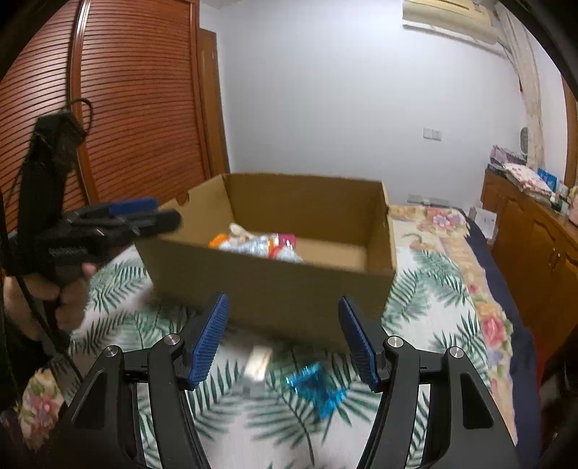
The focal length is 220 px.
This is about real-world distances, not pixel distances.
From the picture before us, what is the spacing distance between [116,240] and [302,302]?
0.153 m

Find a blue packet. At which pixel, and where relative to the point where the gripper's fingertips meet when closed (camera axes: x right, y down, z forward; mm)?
(314, 390), offset (29, 111, 51)

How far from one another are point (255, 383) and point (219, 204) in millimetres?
333

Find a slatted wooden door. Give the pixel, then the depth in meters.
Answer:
(126,108), 0.624 meters

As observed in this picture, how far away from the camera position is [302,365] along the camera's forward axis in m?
0.209

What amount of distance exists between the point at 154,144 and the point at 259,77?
144.0 cm

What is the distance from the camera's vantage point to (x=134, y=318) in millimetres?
265

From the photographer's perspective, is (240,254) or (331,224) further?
(331,224)

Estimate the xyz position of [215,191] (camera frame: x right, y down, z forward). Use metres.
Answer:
(-0.131, -0.094, 0.411)

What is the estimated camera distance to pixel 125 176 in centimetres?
71.7

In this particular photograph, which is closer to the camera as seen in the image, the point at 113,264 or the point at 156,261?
the point at 156,261

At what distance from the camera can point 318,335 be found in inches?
8.25

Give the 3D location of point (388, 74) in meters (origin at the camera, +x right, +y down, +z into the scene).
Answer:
(0.866, -1.360, 1.300)

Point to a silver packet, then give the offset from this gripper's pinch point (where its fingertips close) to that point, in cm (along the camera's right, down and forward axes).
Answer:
(256, 364), offset (-2.8, 9.1, 7.0)

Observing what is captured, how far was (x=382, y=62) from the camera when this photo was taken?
49.50 inches

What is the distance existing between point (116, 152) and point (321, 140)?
1.654m

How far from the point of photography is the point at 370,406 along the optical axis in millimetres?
157

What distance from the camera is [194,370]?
65 mm

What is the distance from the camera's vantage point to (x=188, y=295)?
26.0 cm

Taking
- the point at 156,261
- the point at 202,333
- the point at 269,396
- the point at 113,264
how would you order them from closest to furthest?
the point at 202,333
the point at 269,396
the point at 156,261
the point at 113,264
